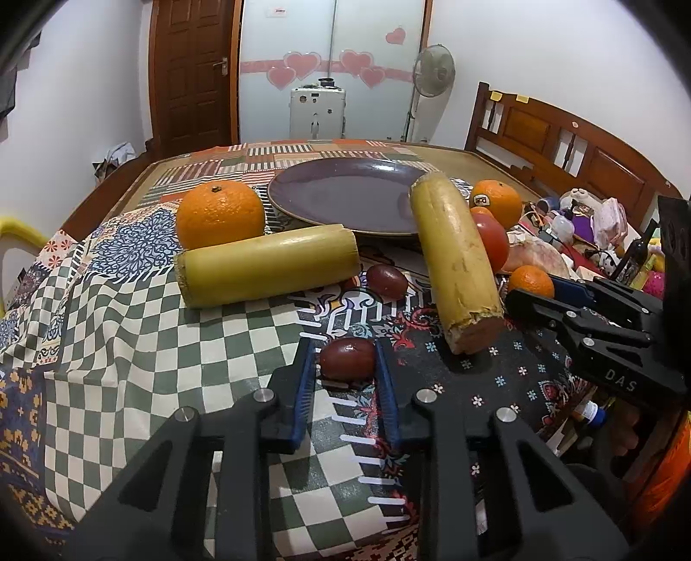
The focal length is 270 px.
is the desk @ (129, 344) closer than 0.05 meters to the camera No
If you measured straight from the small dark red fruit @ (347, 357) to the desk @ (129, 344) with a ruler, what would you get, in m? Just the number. 0.127
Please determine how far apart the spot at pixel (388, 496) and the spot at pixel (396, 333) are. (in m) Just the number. 0.088
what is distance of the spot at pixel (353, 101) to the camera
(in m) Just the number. 1.799
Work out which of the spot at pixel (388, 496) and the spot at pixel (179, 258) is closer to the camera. spot at pixel (388, 496)
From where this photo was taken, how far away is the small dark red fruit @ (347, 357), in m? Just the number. 0.113
